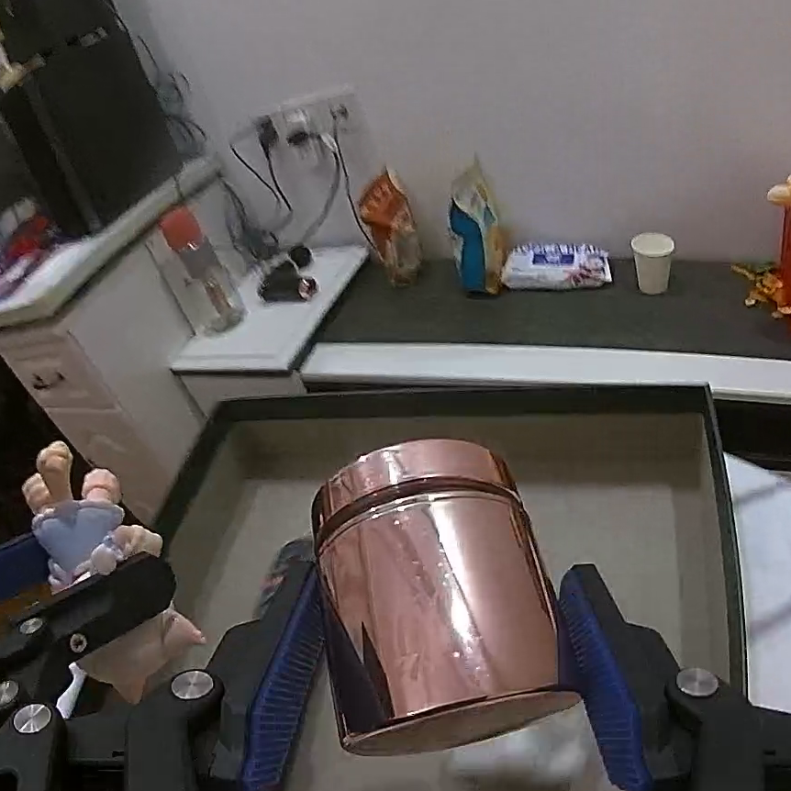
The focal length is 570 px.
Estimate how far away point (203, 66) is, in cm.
91.8
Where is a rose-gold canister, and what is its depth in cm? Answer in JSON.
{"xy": [438, 595], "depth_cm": 8.9}
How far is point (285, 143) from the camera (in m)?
1.01
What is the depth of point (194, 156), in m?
1.06
